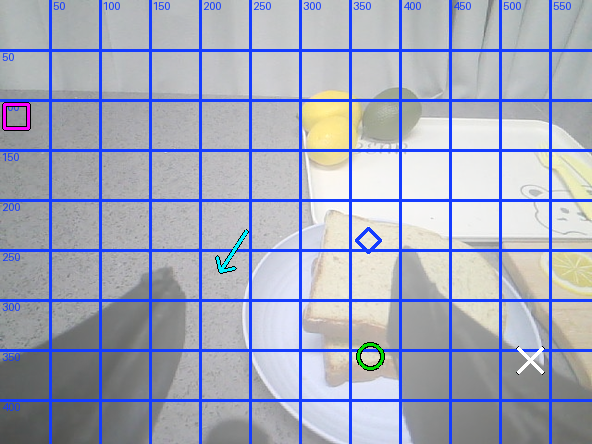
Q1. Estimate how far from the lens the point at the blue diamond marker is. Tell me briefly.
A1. 36.9 cm.

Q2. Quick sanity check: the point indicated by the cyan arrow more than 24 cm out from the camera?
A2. Yes

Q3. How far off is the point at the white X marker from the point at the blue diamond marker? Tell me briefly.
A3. Close to 29.3 cm.

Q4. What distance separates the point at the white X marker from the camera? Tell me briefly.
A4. Roughly 7.7 cm from the viewpoint.

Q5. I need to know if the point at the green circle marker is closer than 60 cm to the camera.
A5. Yes

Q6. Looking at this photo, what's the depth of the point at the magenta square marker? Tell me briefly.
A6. It's roughly 64.5 cm from the lens.

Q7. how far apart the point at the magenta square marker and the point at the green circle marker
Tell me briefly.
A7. I'd say 59.6 cm.

